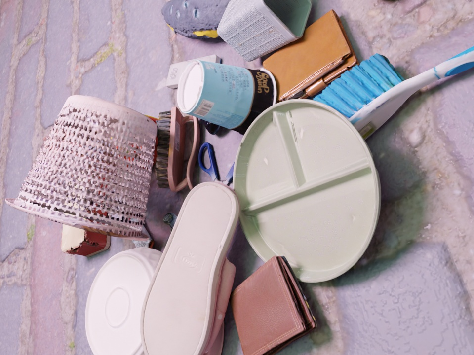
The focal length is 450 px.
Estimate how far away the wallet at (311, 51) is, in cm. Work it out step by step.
Opposite edges: (277, 100), (351, 44)
Physical size ≈ 13.7 cm
Size in the image = √((351 - 277)² + (100 - 44)²) = 93 px
Distance = focal length × physical size / size in the image = 450 × 13.7 / 93 = 66.3 cm
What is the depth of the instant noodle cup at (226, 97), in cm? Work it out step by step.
Opposite edges: (176, 97), (276, 97)
Physical size ≈ 15.1 cm
Size in the image = 276 - 176 = 100 px
Distance = focal length × physical size / size in the image = 450 × 15.1 / 100 = 68.0 cm
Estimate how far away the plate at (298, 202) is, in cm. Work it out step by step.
Opposite edges: (308, 99), (308, 283)
Physical size ≈ 23.3 cm
Size in the image = 283 - 99 = 184 px
Distance = focal length × physical size / size in the image = 450 × 23.3 / 184 = 57.0 cm
